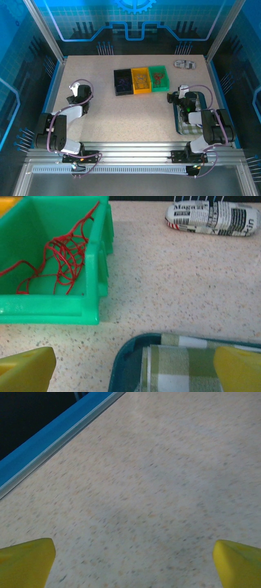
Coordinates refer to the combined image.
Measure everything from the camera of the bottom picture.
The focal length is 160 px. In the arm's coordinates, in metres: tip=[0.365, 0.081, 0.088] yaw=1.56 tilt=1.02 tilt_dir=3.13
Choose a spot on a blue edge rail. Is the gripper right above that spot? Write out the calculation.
Blue edge rail: pixel (53, 441)
Spot straight below the gripper: (133, 564)
Gap right in the image ~ -0.136 m
Gap up in the image ~ 0.188 m
Image right, in the arm's axes = (cos(yaw), sin(yaw)) = (cos(1.56), sin(1.56)) = (0.011, 1.000)
Image up, in the arm's axes = (-sin(yaw), cos(yaw)) = (-1.000, 0.011)
Move = gap right * image right + gap up * image up = -0.136 * (0.011, 1.000) + 0.188 * (-1.000, 0.011) = (-0.189, -0.134) m
New position = tip + move = (0.365, 0.081) + (-0.189, -0.134) = (0.176, -0.053) m
Length of the move = sqrt((-0.189)**2 + (-0.134)**2) = 0.232 m
Lined up (within 0.02 m)? 0.232 >= 0.02, so no
